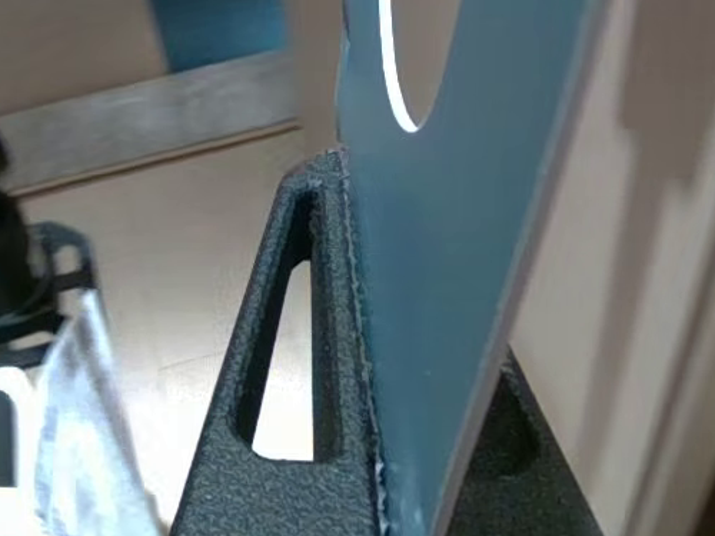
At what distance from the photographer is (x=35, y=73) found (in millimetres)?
1731

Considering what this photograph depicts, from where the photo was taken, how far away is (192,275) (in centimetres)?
138.3

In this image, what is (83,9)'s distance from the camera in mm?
1866

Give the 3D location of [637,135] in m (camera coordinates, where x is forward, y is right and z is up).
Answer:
(0.490, 0.141, 0.069)

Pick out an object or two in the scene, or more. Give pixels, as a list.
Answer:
- card [472,73]

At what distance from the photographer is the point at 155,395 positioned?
1262 mm

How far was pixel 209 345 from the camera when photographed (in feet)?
4.279

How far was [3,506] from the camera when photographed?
1.049 ft

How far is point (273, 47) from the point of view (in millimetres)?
1695

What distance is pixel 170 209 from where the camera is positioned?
147.5cm

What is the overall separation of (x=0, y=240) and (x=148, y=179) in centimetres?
96.2

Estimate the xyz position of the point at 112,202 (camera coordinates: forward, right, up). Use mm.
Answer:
(1508, -416, 110)
